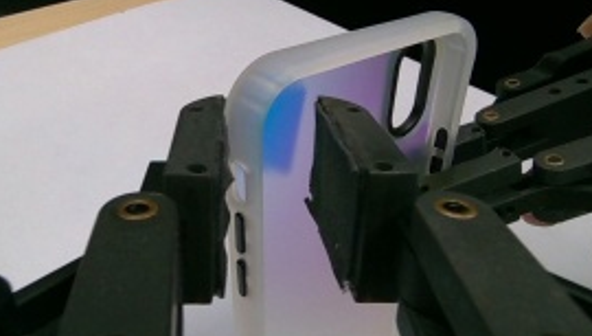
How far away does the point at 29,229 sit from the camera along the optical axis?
0.854 ft

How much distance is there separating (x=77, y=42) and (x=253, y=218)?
1.285ft

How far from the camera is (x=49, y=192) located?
0.928 ft

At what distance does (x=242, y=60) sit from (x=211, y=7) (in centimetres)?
12.0

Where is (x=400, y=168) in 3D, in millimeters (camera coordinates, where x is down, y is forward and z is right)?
(0, 77, 16)

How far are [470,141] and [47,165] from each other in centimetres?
26.0

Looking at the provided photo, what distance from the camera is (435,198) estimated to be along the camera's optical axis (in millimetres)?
76

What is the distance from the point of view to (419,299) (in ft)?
0.242

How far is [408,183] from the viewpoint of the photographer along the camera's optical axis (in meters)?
0.076

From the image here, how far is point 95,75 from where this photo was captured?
38.4 centimetres

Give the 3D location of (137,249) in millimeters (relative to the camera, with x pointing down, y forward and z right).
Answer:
(11, 62, -21)

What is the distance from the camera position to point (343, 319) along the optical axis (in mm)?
163

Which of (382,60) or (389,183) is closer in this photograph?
(389,183)

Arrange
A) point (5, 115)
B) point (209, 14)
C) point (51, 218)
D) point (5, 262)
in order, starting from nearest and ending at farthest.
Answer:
1. point (5, 262)
2. point (51, 218)
3. point (5, 115)
4. point (209, 14)

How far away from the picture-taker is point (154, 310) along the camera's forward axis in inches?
2.11

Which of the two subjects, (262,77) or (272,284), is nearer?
(262,77)

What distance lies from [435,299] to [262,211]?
42mm

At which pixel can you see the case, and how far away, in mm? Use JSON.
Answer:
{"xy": [286, 225], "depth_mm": 127}
